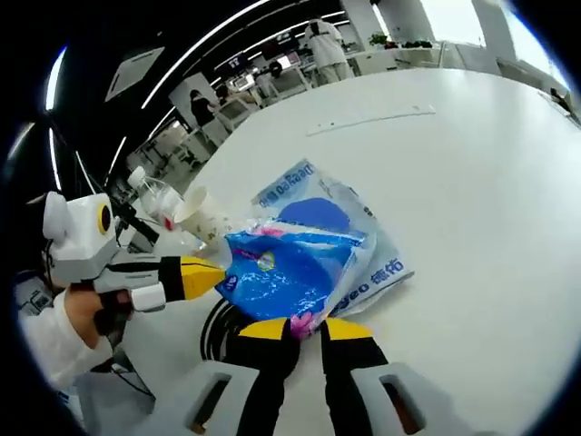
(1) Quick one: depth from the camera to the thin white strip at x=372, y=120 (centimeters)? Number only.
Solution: 33.0
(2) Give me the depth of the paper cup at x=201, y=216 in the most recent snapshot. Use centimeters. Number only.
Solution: 21.8
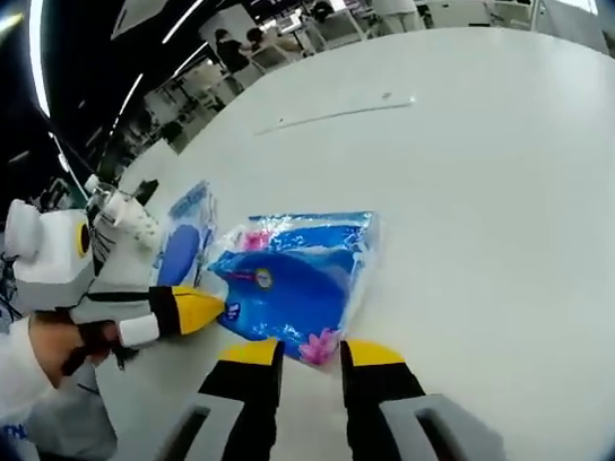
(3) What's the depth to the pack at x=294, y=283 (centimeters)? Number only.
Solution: 16.5
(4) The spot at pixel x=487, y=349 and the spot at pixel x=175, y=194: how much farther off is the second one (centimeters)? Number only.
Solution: 36.7
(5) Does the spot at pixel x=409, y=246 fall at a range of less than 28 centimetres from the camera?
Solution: yes
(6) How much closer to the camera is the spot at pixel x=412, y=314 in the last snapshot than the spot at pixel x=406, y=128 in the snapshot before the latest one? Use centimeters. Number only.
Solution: 14.6
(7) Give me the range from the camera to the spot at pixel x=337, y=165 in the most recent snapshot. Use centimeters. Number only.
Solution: 24.3
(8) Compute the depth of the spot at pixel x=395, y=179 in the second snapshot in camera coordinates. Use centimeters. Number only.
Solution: 19.4
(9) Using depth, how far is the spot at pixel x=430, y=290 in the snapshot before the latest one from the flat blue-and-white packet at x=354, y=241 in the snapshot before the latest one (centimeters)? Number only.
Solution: 8.0
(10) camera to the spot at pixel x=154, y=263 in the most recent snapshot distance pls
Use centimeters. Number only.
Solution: 30.3
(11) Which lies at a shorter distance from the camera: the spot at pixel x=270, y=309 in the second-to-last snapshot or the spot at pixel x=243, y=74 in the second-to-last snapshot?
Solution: spot at pixel x=270, y=309 in the second-to-last snapshot
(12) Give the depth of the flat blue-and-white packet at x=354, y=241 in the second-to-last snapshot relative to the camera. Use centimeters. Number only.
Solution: 14.6
